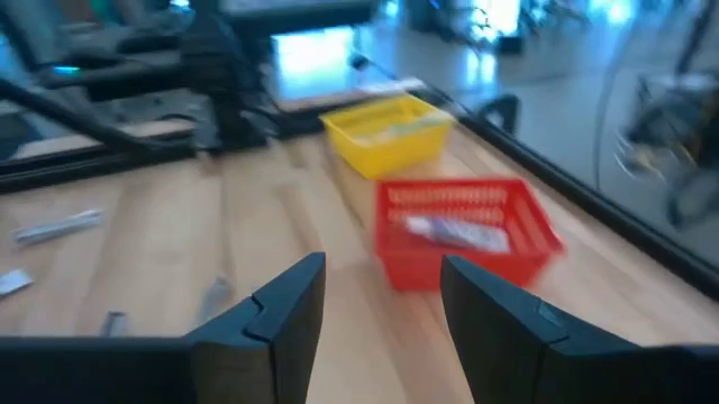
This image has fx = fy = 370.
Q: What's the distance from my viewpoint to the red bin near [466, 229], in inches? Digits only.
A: 14.6
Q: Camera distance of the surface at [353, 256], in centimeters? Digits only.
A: 37.1
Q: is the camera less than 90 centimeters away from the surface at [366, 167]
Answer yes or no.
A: Yes.
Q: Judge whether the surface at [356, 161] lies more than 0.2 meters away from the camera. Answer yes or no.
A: Yes.
